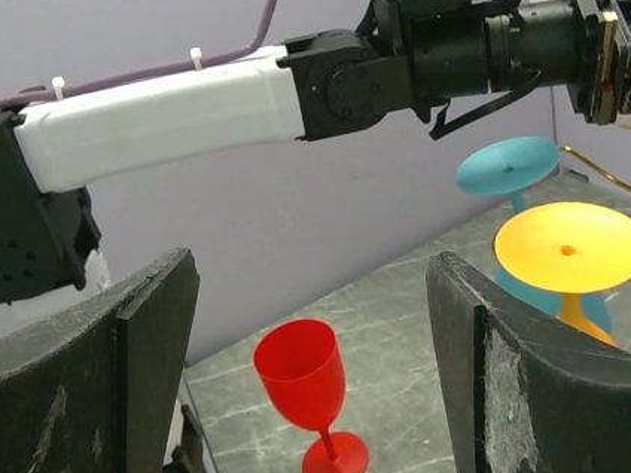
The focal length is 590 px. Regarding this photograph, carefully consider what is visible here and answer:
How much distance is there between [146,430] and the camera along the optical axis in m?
0.116

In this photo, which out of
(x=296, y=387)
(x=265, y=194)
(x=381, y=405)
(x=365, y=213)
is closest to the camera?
(x=296, y=387)

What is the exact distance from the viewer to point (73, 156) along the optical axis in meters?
0.379

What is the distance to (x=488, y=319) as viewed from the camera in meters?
0.096

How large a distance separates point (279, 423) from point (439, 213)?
43.3 centimetres

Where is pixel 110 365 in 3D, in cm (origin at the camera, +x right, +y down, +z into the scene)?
(-3.3, 2.1, 9.7)

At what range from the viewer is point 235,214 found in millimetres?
817

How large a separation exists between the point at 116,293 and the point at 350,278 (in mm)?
831

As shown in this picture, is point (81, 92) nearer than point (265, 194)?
Yes

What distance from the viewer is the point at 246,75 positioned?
36.9 centimetres

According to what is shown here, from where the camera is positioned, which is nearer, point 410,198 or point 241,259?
point 241,259

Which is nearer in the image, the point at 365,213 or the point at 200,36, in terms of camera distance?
the point at 200,36

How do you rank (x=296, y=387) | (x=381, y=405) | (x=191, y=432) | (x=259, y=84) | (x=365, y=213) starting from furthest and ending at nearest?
(x=365, y=213), (x=381, y=405), (x=191, y=432), (x=296, y=387), (x=259, y=84)

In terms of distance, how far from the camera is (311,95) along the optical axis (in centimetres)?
37.9

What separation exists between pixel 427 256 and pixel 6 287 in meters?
0.637

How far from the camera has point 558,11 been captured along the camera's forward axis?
1.173 ft

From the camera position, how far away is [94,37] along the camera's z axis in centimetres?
66.7

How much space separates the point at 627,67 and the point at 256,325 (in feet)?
2.191

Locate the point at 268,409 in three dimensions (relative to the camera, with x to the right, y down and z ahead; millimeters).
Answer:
(-57, 213, 744)

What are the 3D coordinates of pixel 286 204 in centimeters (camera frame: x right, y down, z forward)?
(-4.1, -4.7, 84.1)

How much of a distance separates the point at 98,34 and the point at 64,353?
0.671 m

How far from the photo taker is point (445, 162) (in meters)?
0.929

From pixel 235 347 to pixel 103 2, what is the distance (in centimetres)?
49.0
